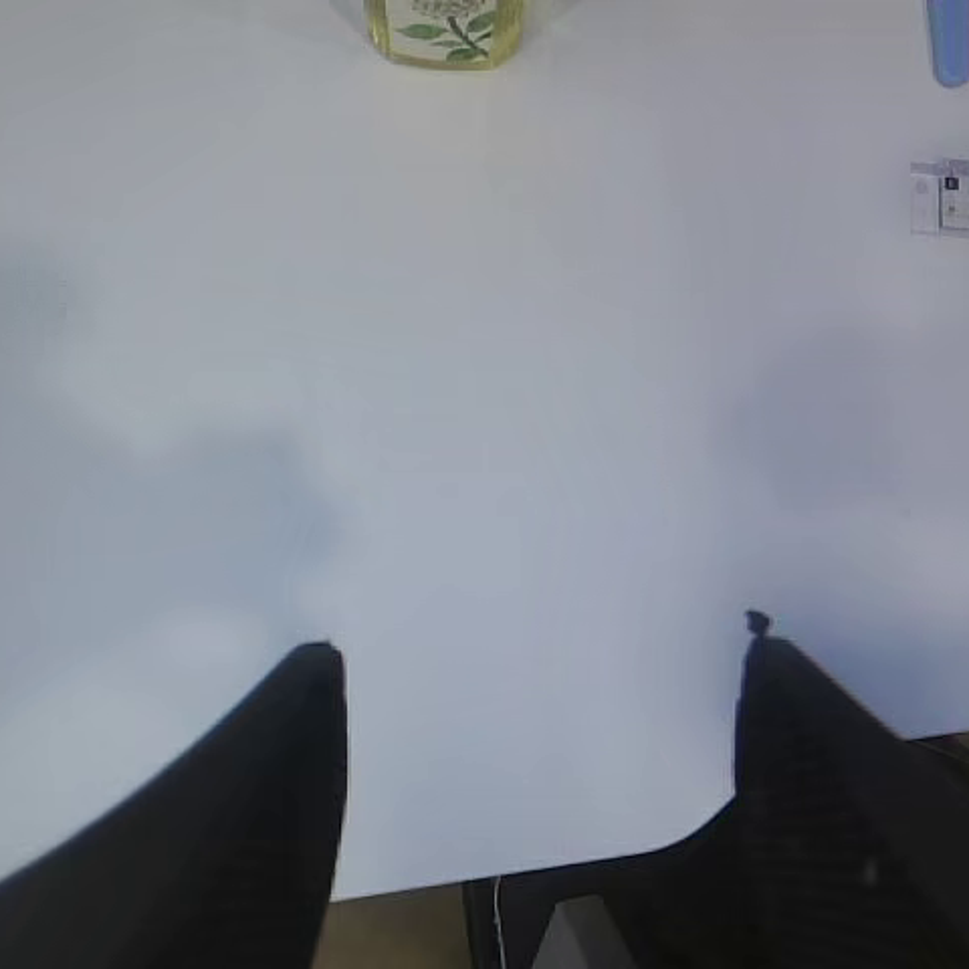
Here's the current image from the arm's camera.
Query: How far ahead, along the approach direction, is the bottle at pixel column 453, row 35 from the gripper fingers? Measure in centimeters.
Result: Something like 29.9 cm.
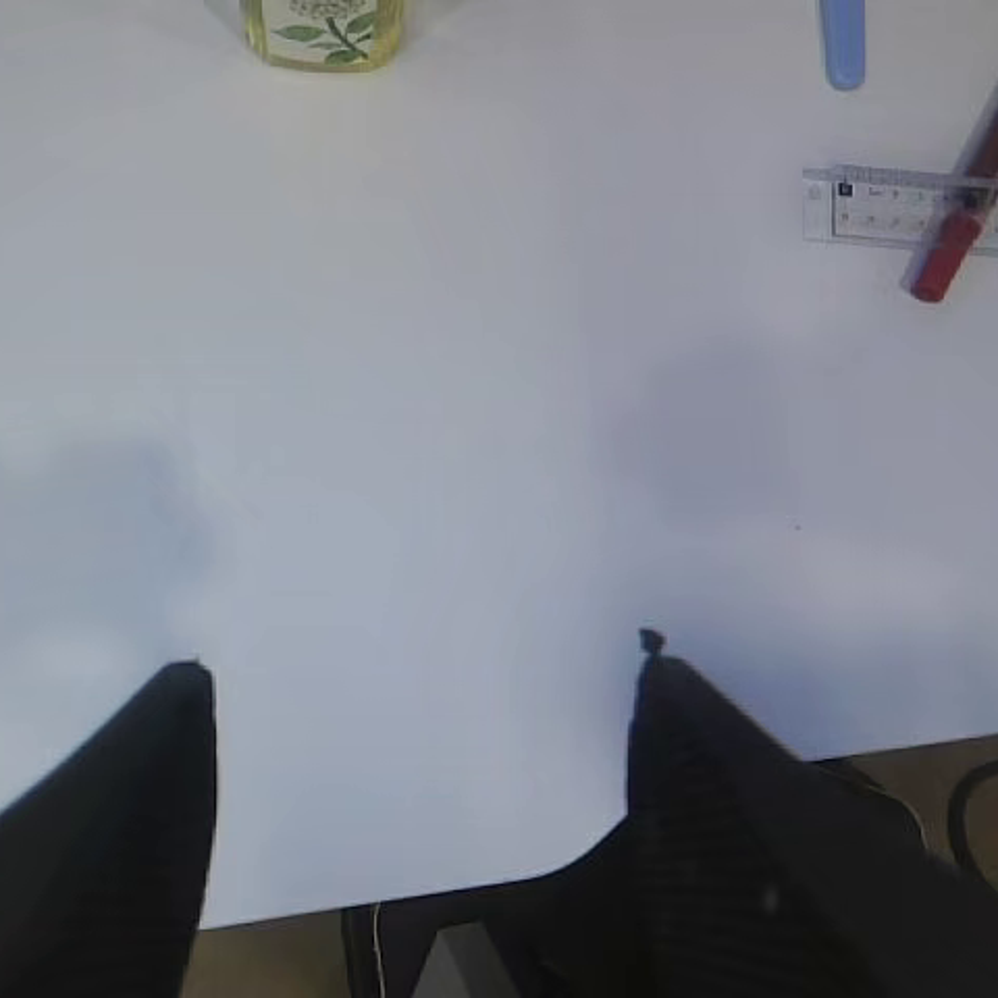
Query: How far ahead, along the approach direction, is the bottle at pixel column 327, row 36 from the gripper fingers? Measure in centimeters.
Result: Something like 29.9 cm.
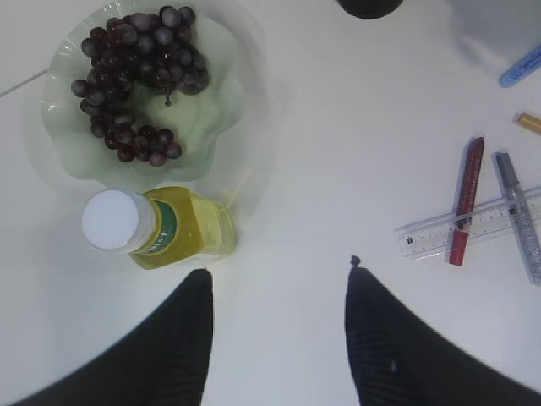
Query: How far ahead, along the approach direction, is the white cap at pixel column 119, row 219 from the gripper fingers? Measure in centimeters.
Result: Something like 13.2 cm.
